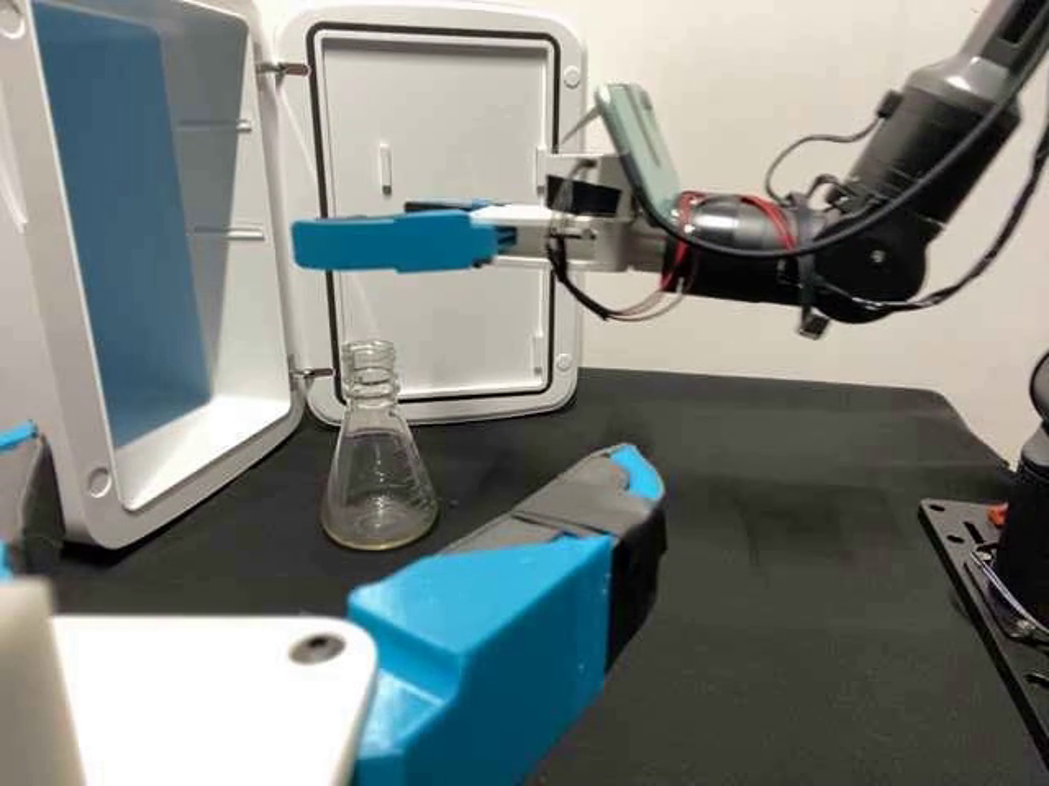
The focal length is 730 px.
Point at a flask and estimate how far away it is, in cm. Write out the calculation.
Location: (381, 500)
Edges: (379, 341), (379, 549)
Span in pixels = 549 − 341 = 208 px
Real span ≈ 13.8 cm
Depth = focal length × real span ÷ span in pixels = 730 × 13.8 ÷ 208 = 48.4 cm
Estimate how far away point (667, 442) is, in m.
0.668
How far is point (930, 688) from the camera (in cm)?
37.2
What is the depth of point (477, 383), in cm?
72.3
